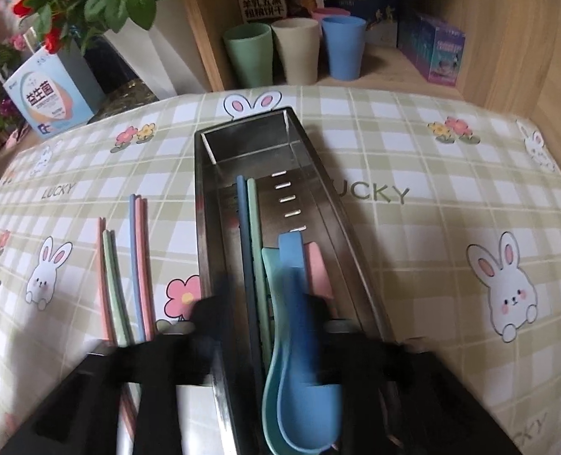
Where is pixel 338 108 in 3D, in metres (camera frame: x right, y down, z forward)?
(0.074, -0.145, 0.288)

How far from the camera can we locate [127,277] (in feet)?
0.646

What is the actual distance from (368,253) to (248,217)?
3.91 inches

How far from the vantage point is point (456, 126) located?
261mm

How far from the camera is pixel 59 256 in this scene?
0.711 ft

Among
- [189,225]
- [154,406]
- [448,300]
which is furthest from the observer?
[189,225]

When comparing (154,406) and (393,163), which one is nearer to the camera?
(154,406)

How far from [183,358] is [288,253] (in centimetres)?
10.9

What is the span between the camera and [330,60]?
34.9 cm

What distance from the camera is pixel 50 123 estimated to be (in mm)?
436

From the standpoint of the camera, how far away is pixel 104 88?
462mm

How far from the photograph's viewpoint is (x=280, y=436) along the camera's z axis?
10.5cm

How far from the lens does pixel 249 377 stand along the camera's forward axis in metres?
0.143

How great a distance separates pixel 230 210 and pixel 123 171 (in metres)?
0.172

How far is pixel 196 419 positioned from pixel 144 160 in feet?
0.929

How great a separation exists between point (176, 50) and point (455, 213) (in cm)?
39.8

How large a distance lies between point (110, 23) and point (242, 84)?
0.734 ft

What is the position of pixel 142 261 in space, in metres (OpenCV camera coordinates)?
(-0.119, 0.030, 0.200)

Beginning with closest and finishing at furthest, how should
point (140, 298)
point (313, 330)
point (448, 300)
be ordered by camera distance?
point (313, 330) < point (448, 300) < point (140, 298)

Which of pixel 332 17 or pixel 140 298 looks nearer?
pixel 140 298

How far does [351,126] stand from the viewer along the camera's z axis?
10.58 inches

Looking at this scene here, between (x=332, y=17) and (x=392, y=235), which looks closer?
(x=392, y=235)

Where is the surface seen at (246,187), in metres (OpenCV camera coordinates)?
(-0.030, -0.035, 0.227)
